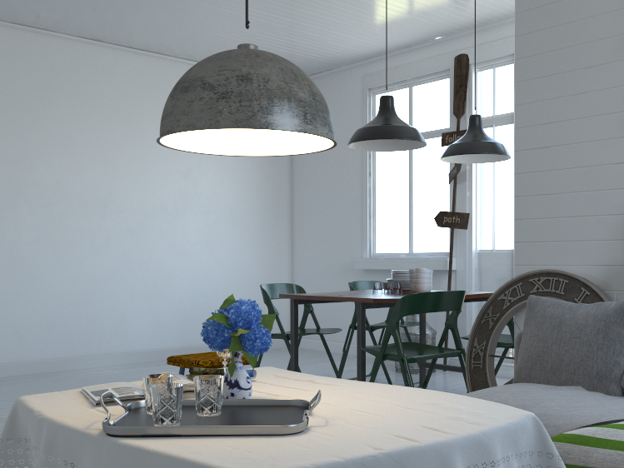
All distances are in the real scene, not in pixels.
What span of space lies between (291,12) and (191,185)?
2.70 meters

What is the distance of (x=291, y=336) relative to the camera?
231 inches

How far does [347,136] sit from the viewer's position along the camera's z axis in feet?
31.1

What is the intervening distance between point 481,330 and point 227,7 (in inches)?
169

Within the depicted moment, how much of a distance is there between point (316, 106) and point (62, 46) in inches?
265

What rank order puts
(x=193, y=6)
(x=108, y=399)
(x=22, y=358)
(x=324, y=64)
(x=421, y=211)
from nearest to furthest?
(x=108, y=399) < (x=193, y=6) < (x=22, y=358) < (x=421, y=211) < (x=324, y=64)

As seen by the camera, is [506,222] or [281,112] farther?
[506,222]

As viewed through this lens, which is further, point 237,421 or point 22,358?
point 22,358

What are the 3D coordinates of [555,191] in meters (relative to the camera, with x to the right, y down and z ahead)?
(1.51, -0.26, 4.55)

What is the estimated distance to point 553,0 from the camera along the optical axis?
15.1 feet

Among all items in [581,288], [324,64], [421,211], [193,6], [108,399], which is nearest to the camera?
[108,399]

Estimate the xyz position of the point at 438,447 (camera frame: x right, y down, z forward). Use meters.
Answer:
(0.34, 0.57, 1.95)

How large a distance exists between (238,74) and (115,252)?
6672 mm

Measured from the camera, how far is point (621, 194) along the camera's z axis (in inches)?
166

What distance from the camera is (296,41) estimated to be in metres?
8.48

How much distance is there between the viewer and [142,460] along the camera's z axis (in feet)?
6.23

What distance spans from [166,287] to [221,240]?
3.23 ft

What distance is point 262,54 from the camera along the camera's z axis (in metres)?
2.39

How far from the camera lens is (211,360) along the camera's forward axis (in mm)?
4735

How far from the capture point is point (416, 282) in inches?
228

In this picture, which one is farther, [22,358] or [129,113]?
[129,113]

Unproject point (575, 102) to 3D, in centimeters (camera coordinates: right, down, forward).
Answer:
(160, -80, 447)

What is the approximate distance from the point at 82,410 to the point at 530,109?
11.3ft
